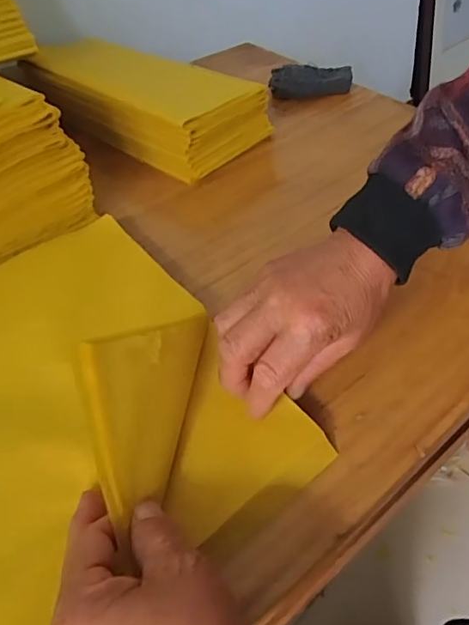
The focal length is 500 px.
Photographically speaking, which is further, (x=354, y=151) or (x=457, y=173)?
(x=354, y=151)

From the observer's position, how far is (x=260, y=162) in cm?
55.4

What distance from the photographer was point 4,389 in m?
0.37

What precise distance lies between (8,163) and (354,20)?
1033 millimetres

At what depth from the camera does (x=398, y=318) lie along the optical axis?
1.225 ft

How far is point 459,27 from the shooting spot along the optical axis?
132.3 centimetres

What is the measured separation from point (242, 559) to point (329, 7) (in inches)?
45.29

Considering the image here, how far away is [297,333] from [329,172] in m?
0.28

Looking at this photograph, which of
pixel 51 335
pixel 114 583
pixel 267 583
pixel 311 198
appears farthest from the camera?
pixel 311 198

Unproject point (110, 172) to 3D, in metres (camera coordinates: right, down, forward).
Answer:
(-0.135, -0.160, 0.572)

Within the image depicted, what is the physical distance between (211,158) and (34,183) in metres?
0.17

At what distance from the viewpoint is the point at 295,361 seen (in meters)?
0.29

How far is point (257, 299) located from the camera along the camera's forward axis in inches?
12.25

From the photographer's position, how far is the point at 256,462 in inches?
12.08

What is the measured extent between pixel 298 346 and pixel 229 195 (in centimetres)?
27.4

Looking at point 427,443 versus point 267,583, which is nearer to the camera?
point 267,583

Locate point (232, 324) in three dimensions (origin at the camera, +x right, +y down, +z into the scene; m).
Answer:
(0.001, 0.006, 0.313)

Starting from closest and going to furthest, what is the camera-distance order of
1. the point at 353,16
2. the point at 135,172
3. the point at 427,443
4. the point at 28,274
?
1. the point at 427,443
2. the point at 28,274
3. the point at 135,172
4. the point at 353,16

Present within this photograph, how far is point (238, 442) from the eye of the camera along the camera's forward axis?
12.48 inches

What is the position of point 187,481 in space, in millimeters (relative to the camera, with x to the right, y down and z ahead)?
(-24, 95, 307)

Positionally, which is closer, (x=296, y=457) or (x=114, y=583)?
(x=114, y=583)

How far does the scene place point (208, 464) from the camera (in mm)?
311

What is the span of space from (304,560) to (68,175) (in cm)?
36.1
